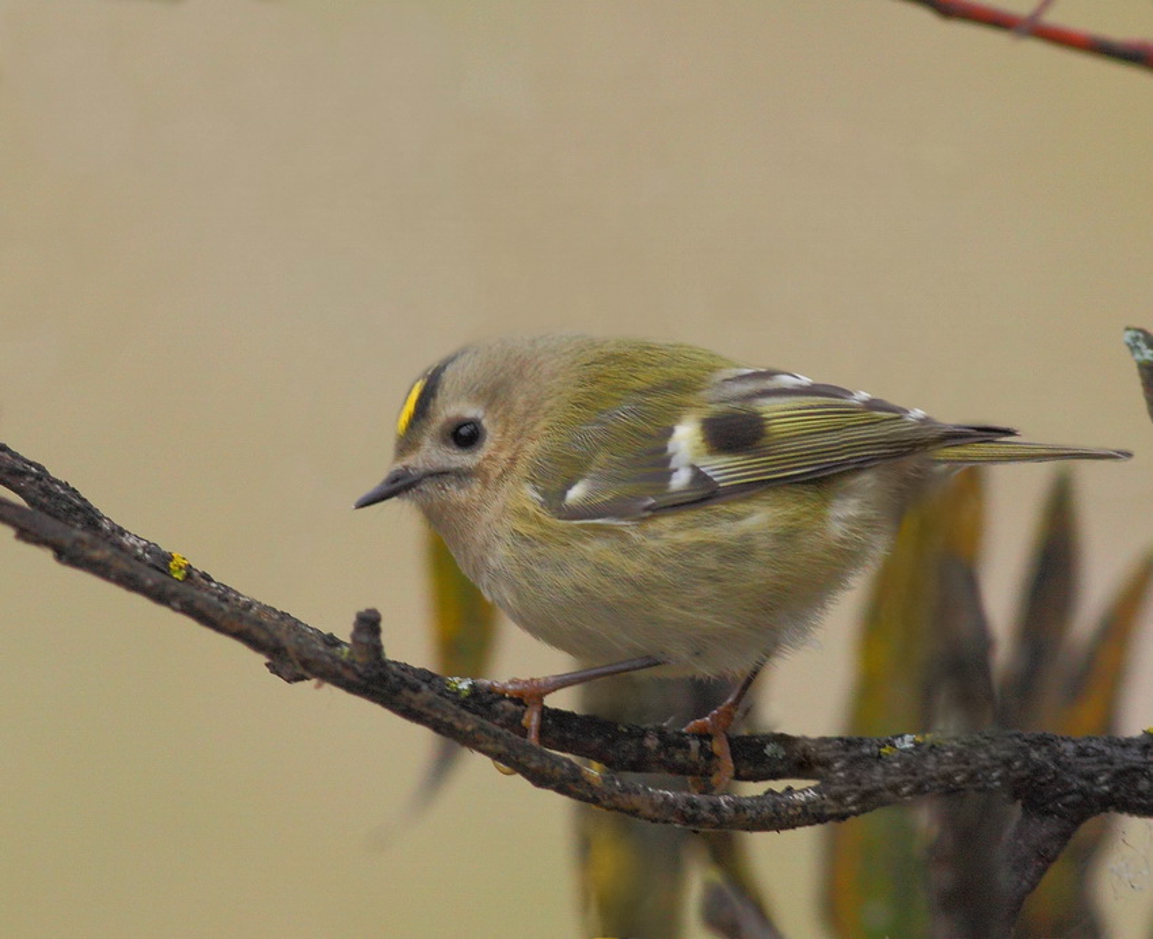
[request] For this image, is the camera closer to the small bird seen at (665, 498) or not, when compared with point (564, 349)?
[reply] yes
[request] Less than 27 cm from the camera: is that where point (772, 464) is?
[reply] yes
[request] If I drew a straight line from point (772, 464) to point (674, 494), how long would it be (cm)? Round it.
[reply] 1 cm
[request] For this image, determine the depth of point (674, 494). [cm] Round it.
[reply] 20 cm
